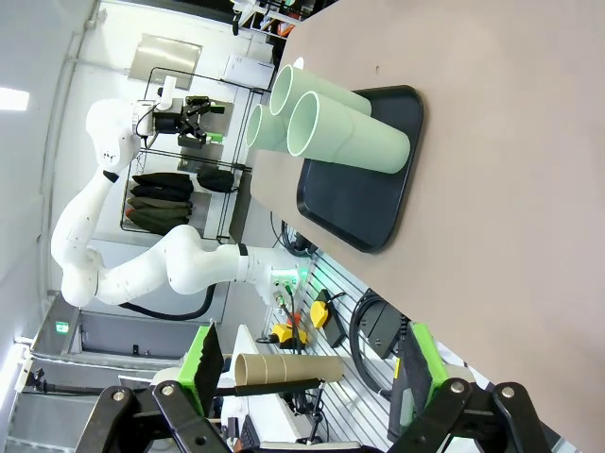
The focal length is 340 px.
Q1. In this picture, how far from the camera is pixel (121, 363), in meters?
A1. around 3.279 m

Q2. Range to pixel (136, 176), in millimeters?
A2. around 3734 mm

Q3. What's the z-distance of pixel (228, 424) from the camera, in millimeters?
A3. around 1282 mm

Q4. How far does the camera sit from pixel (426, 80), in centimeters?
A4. around 44.2 cm

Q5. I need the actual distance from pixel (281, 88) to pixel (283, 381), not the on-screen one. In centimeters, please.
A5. around 58.5 cm

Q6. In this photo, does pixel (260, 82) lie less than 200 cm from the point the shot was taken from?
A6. no

